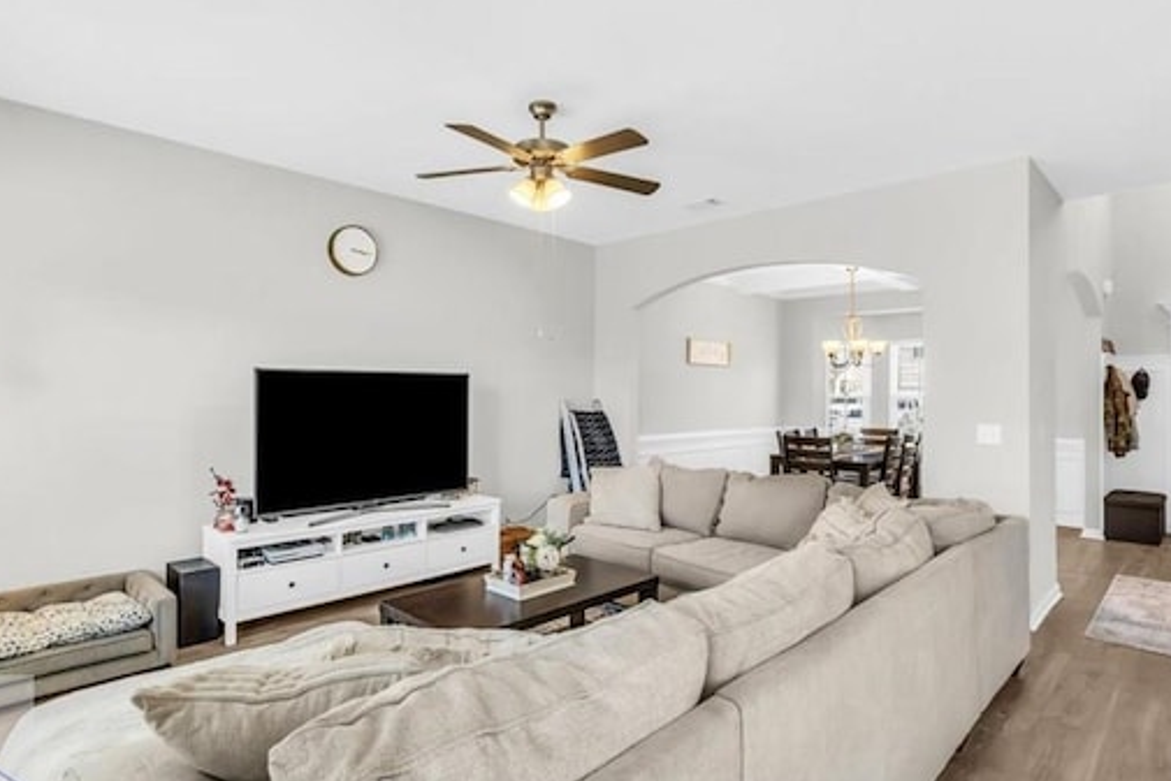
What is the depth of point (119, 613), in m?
3.178
